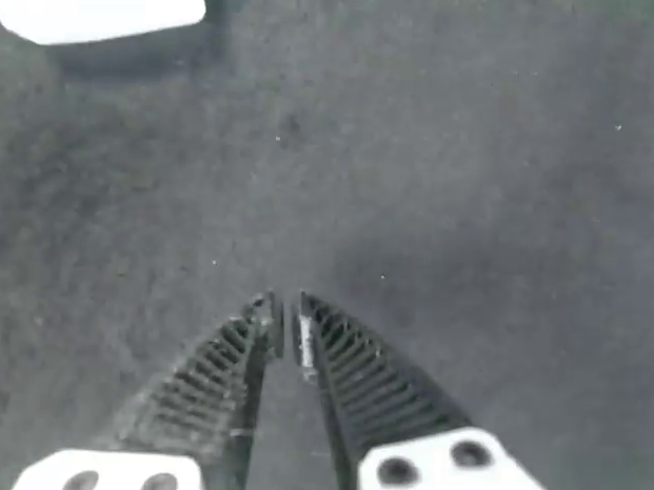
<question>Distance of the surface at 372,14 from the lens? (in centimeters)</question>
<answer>About 14.4cm</answer>
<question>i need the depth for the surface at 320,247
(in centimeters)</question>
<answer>About 15.4cm</answer>
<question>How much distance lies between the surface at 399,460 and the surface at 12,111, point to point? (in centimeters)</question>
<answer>About 14.0cm</answer>
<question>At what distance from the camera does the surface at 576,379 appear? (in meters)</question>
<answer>About 0.172m</answer>
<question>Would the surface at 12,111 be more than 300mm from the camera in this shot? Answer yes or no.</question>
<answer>No</answer>
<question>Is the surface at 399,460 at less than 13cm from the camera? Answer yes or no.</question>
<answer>Yes</answer>
